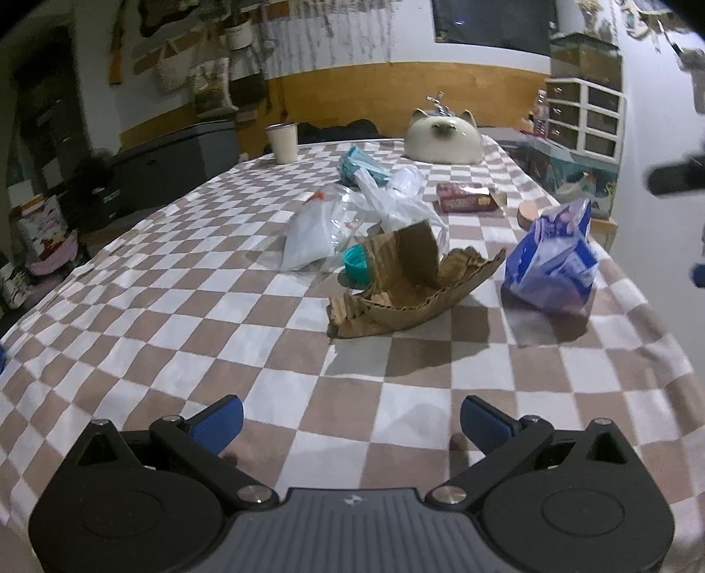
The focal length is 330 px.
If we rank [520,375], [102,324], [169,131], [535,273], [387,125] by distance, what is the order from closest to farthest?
1. [520,375]
2. [535,273]
3. [102,324]
4. [387,125]
5. [169,131]

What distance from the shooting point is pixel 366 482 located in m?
0.138

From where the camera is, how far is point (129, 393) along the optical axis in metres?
0.191

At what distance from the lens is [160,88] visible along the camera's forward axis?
1412 mm

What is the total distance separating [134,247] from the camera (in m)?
0.427

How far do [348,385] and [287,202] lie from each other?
36.7cm

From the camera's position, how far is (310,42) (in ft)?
3.966

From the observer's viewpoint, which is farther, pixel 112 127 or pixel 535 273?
pixel 112 127

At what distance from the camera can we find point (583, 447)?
0.068 meters

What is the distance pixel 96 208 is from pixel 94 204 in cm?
3.1

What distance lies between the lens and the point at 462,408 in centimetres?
13.4

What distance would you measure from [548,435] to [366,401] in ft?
0.360

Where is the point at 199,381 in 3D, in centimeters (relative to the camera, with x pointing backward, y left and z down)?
(-19.7, 9.9, 4.0)

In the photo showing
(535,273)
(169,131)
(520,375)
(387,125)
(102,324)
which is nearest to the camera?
(520,375)

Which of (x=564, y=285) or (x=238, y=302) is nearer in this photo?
(x=564, y=285)

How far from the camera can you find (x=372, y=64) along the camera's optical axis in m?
1.251

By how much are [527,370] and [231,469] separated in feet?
0.570

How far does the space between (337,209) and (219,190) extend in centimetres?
45.1

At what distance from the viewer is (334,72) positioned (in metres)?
1.303

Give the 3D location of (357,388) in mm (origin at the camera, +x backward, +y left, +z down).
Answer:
(-184, -3, 38)

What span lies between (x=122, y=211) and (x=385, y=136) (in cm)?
156.3

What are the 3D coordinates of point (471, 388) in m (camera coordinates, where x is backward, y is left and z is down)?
(-0.175, -0.067, 0.038)

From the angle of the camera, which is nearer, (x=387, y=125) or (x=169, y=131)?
(x=387, y=125)
